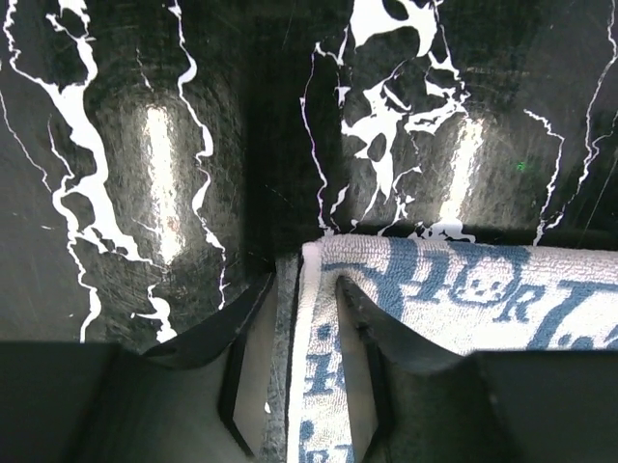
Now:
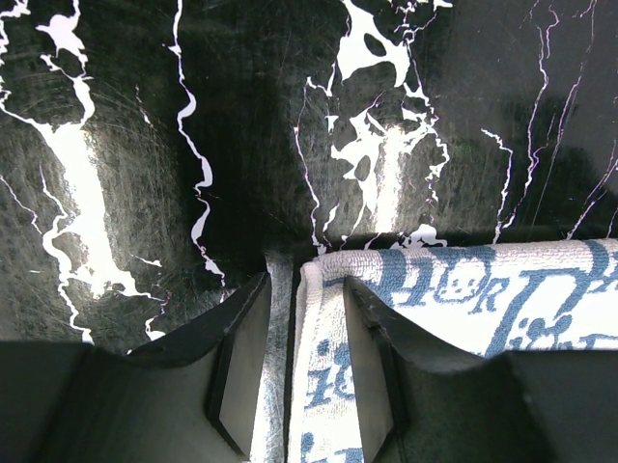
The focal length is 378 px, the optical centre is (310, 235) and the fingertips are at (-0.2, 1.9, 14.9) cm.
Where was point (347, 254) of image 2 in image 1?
[352, 238]
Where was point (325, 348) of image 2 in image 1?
[326, 333]
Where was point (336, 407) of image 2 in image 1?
[338, 400]
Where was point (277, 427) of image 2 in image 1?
[279, 411]
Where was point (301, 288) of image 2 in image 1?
[302, 271]
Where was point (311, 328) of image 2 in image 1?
[310, 309]
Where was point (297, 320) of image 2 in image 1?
[298, 301]
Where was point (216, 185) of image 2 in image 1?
[217, 156]
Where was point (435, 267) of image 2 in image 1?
[451, 263]
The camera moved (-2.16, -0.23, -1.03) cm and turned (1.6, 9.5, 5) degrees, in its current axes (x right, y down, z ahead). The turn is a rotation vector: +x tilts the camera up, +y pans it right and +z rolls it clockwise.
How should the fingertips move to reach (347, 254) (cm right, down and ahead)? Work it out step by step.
Same point in image 1: (352, 238)
Lens distortion: small
With the camera's turn undone = (352, 238) rotated by (-1.6, -9.5, -5) degrees = (290, 248)
Disparity in x = 290 - 347 = -57 px
Pixels from centre = 290 - 310 = -20 px
Depth = (focal length × move right - pixels from centre × move ahead) / disparity = (378 × (-2.16) - (-20) × (-1.03)) / (-57) = (-816.48 - 20.6) / (-57) = -837.08 / (-57) = 14.7 cm
Right of the camera = (x - centre x) × depth / focal length = (347 - 310) × 14.7 / 378 = 1.4 cm
Down from the camera = (y - centre y) × depth / focal length = (254 - 235) × 14.7 / 378 = 0.7 cm
Offset = (right, down, depth) - fingertips = (1.4, 0.7, 14.7) - (-0.2, 1.9, 14.9) = (1.6, -1.2, -0.2) cm
Would the fingertips close on that exact spot? maybe
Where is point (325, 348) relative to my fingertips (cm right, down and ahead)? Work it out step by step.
Same point in image 1: (326, 333)
Lens distortion: small
With the camera's turn undone = (326, 333) rotated by (-1.6, -9.5, -5) degrees = (272, 346)
Disparity in x = 272 - 325 = -53 px
Pixels from centre = 272 - 310 = -38 px
Depth = (focal length × move right - pixels from centre × move ahead) / disparity = (378 × (-2.16) - (-38) × (-1.03)) / (-53) = (-816.48 - 39.14) / (-53) = -855.62 / (-53) = 16.1 cm
Right of the camera = (x - centre x) × depth / focal length = (325 - 310) × 16.1 / 378 = 0.6 cm
Down from the camera = (y - centre y) × depth / focal length = (348 - 235) × 16.1 / 378 = 4.8 cm
Offset = (right, down, depth) - fingertips = (0.6, 4.8, 16.1) - (-0.2, 1.9, 14.9) = (0.8, 2.9, 1.2) cm
Would the fingertips close on that exact spot? no
